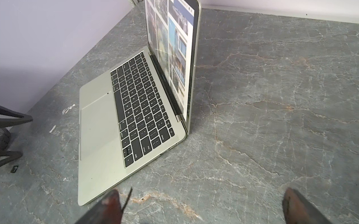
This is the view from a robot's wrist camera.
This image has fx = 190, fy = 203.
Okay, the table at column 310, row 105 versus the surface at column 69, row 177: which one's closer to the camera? the table at column 310, row 105
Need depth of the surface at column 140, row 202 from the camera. 31.9 cm
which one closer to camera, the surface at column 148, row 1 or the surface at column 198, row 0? the surface at column 198, row 0
